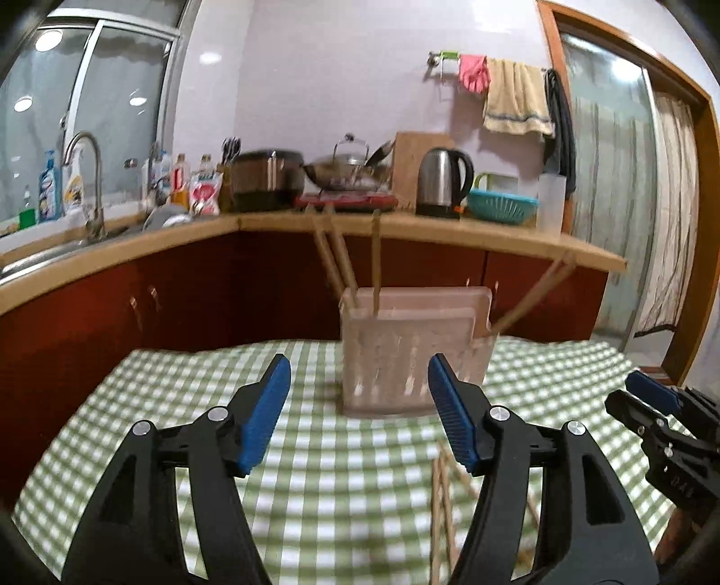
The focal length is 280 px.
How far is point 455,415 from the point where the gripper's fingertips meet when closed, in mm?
58

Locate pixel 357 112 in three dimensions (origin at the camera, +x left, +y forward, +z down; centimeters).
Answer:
(1.2, 112.1, -84.1)

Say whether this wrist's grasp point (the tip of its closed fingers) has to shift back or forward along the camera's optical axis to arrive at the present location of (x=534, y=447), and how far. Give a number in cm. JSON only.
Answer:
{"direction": "back", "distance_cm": 6.8}

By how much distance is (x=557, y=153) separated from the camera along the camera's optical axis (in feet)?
2.701

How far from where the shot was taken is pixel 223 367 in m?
0.395

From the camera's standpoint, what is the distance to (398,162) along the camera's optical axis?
1.107 meters

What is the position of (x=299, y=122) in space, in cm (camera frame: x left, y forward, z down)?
(31.8, 121.8, -86.8)

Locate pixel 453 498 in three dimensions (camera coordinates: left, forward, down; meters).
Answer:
(-0.091, 0.204, 0.204)

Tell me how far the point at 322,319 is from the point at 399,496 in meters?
0.644

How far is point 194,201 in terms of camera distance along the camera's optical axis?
3.052 feet

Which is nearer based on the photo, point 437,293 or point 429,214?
point 437,293

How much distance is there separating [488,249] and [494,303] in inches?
5.71

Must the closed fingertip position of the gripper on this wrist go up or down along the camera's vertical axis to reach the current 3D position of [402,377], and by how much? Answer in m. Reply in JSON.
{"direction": "down", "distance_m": 0.062}

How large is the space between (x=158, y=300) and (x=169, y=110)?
1100 millimetres

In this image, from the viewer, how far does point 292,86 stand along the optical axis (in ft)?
3.795

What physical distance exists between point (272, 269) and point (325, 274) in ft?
0.602

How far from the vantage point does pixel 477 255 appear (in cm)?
63.0

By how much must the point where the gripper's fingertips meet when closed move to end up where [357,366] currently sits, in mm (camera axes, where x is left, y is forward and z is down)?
(3, 159, 47)

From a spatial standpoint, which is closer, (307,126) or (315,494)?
(315,494)

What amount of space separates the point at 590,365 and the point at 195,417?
67.4 centimetres

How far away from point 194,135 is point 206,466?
61.78 inches

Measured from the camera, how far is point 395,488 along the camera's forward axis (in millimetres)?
223

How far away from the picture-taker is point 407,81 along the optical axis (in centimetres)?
100.0

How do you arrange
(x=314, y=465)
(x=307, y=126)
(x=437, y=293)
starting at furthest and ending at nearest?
(x=307, y=126) > (x=437, y=293) > (x=314, y=465)

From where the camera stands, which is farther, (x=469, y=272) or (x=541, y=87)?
(x=541, y=87)

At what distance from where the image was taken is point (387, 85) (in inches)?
40.71

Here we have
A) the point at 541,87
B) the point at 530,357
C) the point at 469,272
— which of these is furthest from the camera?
the point at 541,87
